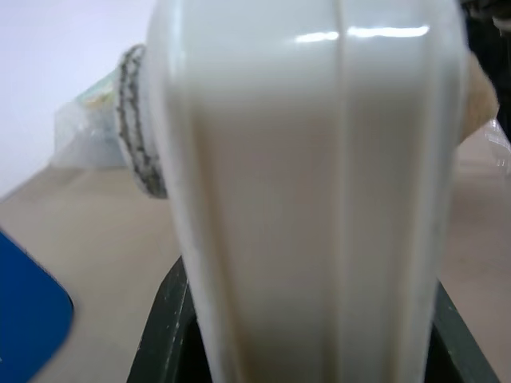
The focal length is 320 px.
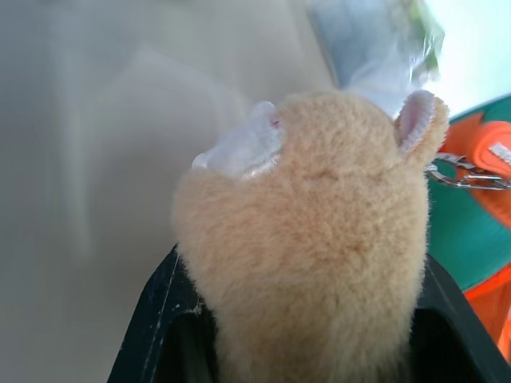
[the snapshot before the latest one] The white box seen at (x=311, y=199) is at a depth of 65 mm.
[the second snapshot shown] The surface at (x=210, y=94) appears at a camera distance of 186 mm.
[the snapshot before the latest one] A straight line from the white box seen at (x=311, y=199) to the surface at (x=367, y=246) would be 16 mm long.
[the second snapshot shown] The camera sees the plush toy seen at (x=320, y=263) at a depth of 57 mm.
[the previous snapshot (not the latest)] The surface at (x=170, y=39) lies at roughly 61 mm from the camera.
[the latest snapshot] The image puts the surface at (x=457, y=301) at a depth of 62 mm.
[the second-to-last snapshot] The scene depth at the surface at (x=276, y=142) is 61 mm.
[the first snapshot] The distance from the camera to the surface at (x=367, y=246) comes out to 67 mm.
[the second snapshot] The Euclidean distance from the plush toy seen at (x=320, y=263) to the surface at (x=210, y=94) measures 152 mm.
